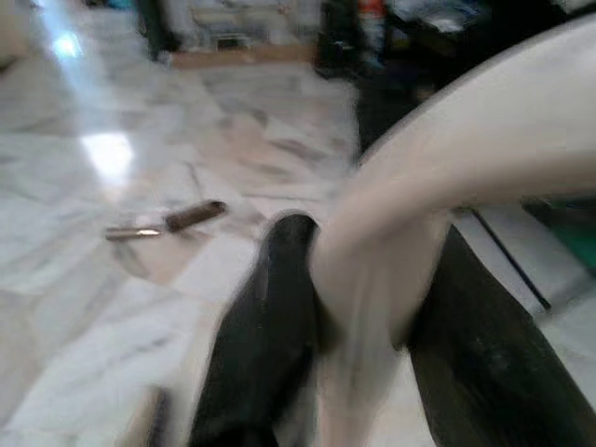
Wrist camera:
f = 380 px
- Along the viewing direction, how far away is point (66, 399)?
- Depth: 0.814 metres.
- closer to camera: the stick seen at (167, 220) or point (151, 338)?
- Point (151, 338) is the nearer one.
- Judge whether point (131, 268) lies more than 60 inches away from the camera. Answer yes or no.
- no
